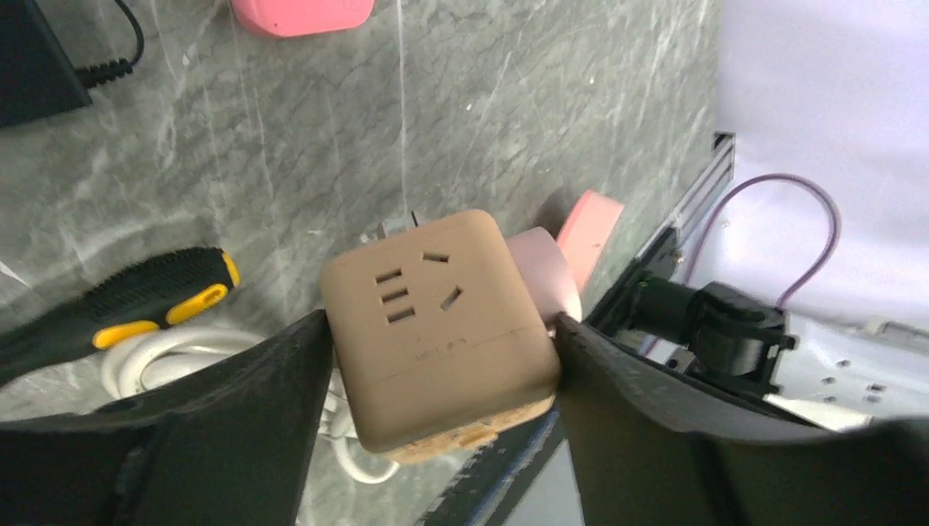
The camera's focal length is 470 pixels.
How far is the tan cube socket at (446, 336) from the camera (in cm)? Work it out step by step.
Actual size ≈ 5.3 cm
Opposite edges: (342, 373), (534, 306)
Size in the image = √((534 - 342)² + (373 - 306)²) = 203 px
Distance = focal length × actual size / size in the image = 470 × 5.3 / 203 = 12.3 cm
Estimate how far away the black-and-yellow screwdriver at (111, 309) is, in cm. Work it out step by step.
Actual size ≈ 2.0 cm
Opposite edges: (101, 283), (123, 339)
Size in the image = √((123 - 101)² + (339 - 283)²) = 60 px
Distance = focal length × actual size / size in the image = 470 × 2.0 / 60 = 15.7 cm
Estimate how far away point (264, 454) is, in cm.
9.9
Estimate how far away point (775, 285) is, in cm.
72.4
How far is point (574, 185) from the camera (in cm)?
38.0
